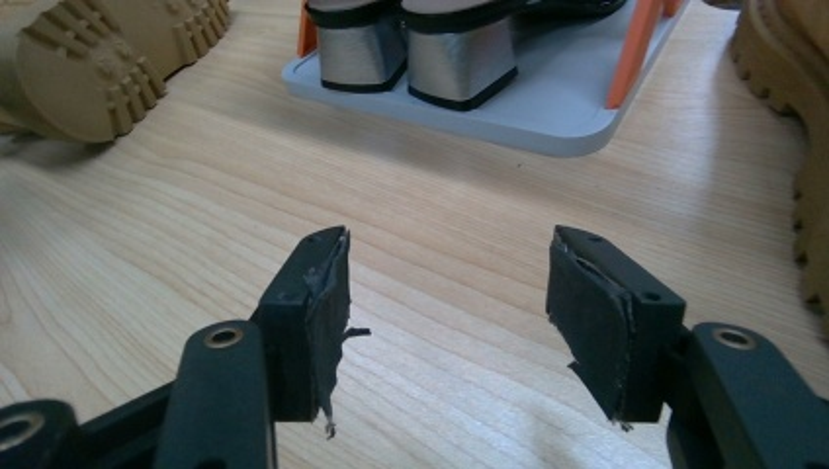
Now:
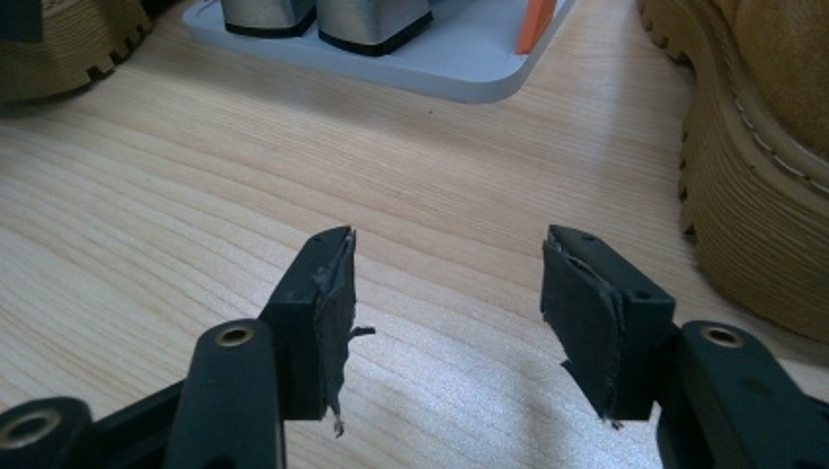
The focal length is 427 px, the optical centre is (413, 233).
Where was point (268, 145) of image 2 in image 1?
[364, 196]
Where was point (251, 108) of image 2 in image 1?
[345, 159]
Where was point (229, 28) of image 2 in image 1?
[325, 84]
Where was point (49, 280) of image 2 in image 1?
[174, 319]
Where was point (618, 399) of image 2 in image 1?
on the gripper
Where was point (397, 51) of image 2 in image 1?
[484, 106]
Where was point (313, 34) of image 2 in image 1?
[402, 88]
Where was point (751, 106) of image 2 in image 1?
out of view
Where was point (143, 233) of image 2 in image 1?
[253, 278]
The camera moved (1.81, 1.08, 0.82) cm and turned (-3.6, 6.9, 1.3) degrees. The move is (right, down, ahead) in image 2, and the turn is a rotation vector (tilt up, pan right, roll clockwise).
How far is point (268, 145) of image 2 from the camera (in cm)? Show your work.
Match in image 1: (364, 196)
Lens distortion: small
With the camera's turn undone = (364, 196) rotated by (3.6, -6.9, -1.3) degrees = (309, 169)
Shift in x = 309 - 268 = 41 px
Pixels from centre = 309 - 413 = -104 px
Depth = (focal length · move right - pixels from centre · move ahead) / shift = (427 · 1.81 - (-104) · 0.82) / 41 = (772.87 - (-85.28)) / 41 = 858.15 / 41 = 20.9 cm
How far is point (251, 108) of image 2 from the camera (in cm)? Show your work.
Match in image 1: (345, 159)
Lens distortion: small
With the camera's turn undone = (345, 159) rotated by (3.6, -6.9, -1.3) degrees = (288, 131)
Shift in x = 288 - 251 = 37 px
Pixels from centre = 288 - 413 = -125 px
Depth = (focal length · move right - pixels from centre · move ahead) / shift = (427 · 1.81 - (-125) · 0.82) / 37 = (772.87 - (-102.5)) / 37 = 875.37 / 37 = 23.7 cm
